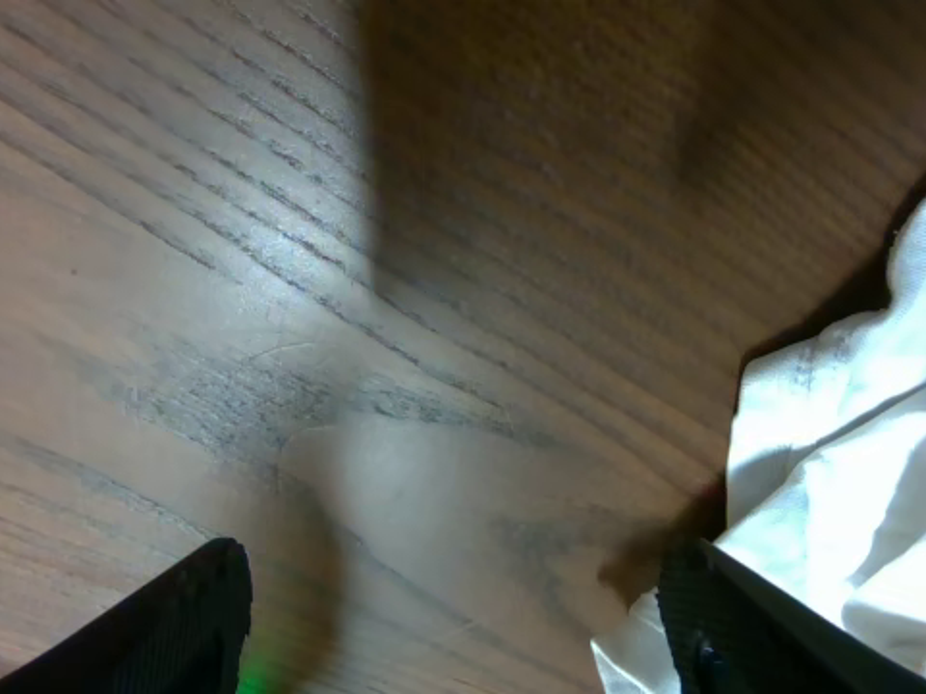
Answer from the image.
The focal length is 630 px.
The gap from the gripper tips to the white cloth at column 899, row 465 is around 5 in.
